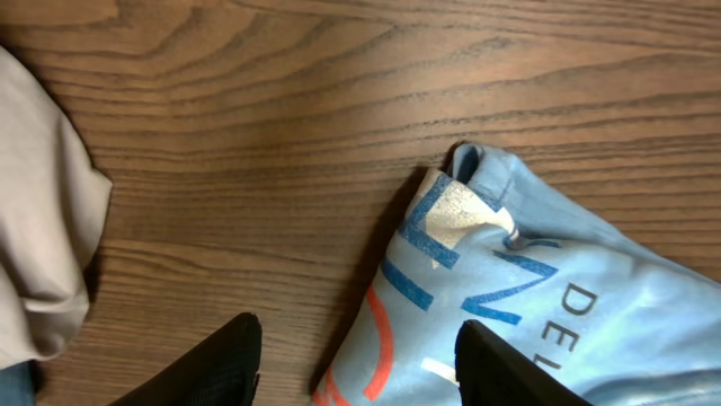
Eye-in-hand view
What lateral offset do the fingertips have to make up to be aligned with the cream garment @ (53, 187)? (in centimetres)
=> 14.5 cm left
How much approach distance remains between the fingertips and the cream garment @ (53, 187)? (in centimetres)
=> Around 8.6 cm
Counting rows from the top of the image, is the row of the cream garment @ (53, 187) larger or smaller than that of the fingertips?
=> Smaller
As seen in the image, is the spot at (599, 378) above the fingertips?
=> No
